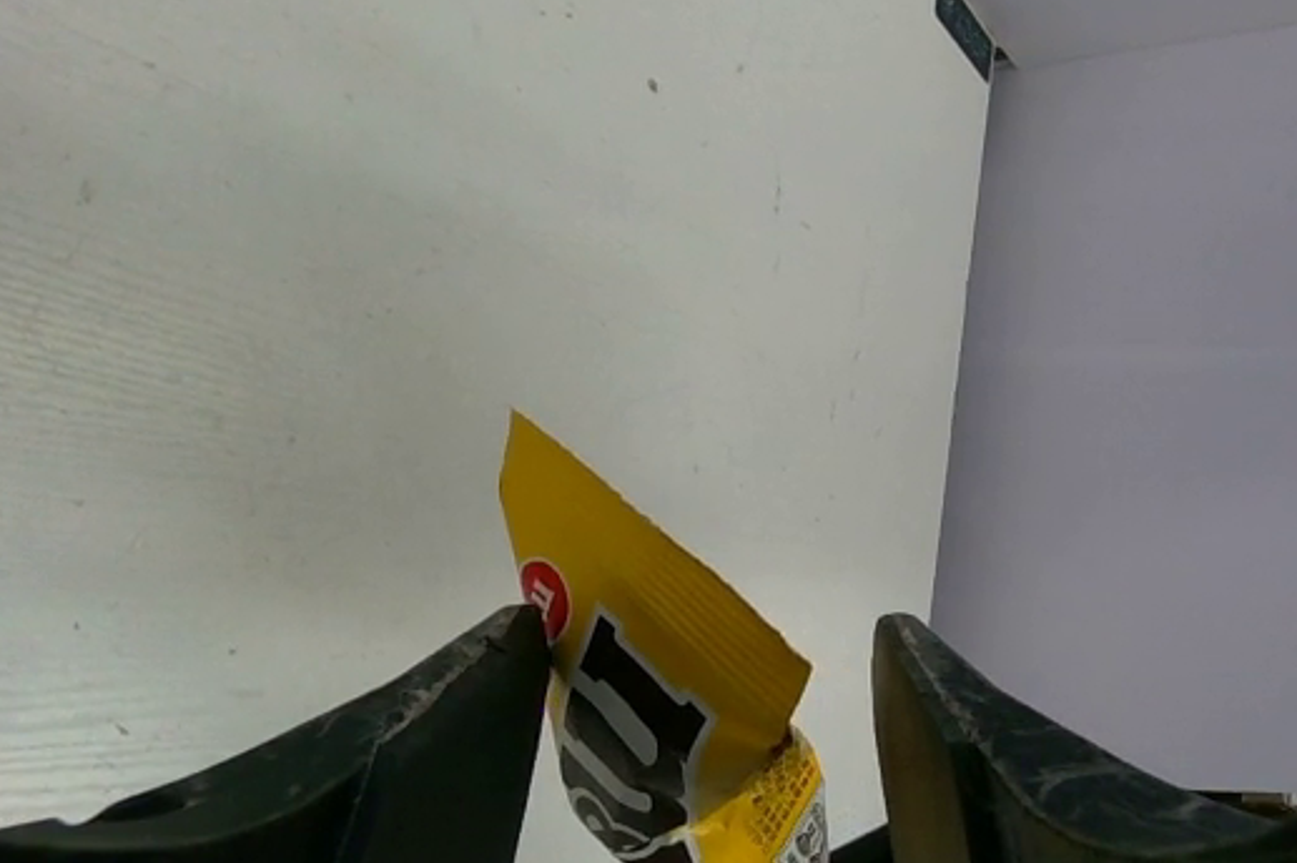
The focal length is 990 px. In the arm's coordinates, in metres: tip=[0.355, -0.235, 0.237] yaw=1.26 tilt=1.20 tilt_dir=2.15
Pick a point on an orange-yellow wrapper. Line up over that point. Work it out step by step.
Orange-yellow wrapper: pixel (691, 773)
Spot straight below the gripper: (705, 632)
Gap right in the image ≈ 0.000 m
Gap up in the image ≈ -0.022 m
Image right, in the arm's axes = (cos(yaw), sin(yaw)) = (cos(1.26), sin(1.26)) = (0.306, 0.952)
Image up, in the arm's axes = (-sin(yaw), cos(yaw)) = (-0.952, 0.306)
Move = gap right * image right + gap up * image up = 0.000 * (0.306, 0.952) + (-0.022) * (-0.952, 0.306) = (0.021, -0.007) m
New position = tip + move = (0.355, -0.235) + (0.021, -0.007) = (0.376, -0.242) m
Length of the move = sqrt(0.021^2 + (-0.007)^2) = 0.022 m
Lined up to begin with (within 0.02 m)? 0.022 >= 0.02, so no
